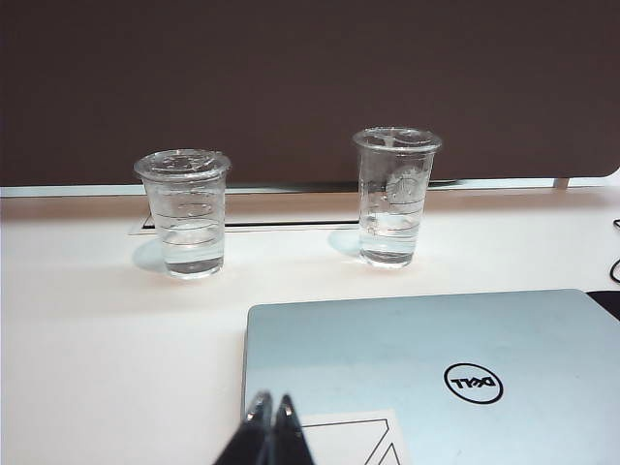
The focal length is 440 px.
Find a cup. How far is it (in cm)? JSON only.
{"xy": [184, 179], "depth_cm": 42.7}
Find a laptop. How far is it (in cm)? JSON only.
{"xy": [502, 377], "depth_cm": 32.4}
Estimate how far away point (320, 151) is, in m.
0.708
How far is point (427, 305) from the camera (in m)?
0.408
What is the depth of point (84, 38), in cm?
60.1
